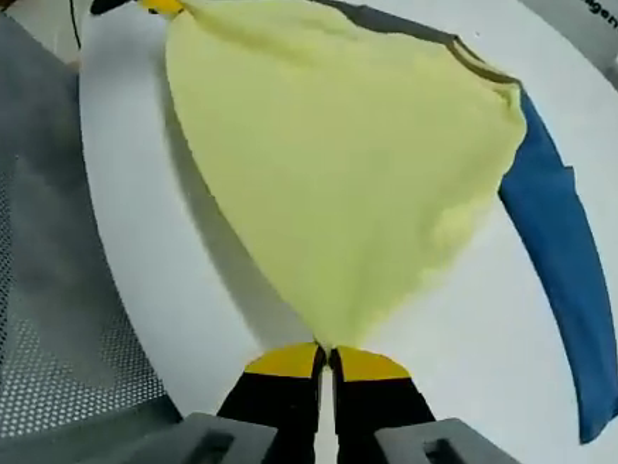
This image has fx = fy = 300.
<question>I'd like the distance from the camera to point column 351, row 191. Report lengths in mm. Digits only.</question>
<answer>198</answer>
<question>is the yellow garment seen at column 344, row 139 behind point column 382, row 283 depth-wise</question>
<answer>Yes.</answer>
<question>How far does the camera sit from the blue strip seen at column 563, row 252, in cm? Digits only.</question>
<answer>20.9</answer>
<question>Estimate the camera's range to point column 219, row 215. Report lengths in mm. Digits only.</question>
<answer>203</answer>
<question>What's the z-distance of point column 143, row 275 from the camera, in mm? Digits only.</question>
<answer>182</answer>
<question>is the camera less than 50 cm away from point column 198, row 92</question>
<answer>Yes.</answer>
